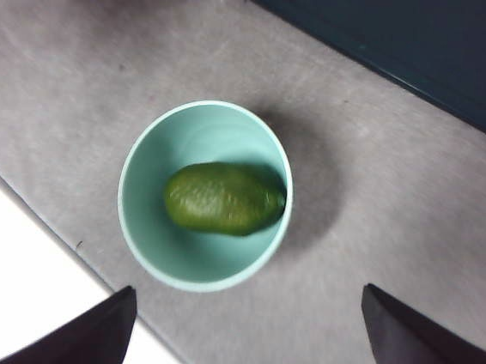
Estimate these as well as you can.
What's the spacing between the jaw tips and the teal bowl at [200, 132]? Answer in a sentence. The Euclidean distance from the gripper fingertips to the teal bowl is 17.5 centimeters.
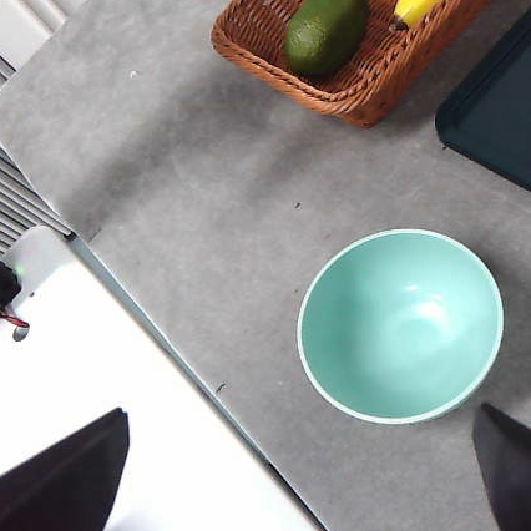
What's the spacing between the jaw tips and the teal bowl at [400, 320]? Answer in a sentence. The Euclidean distance from the gripper fingertips to the teal bowl is 25.9 centimeters.
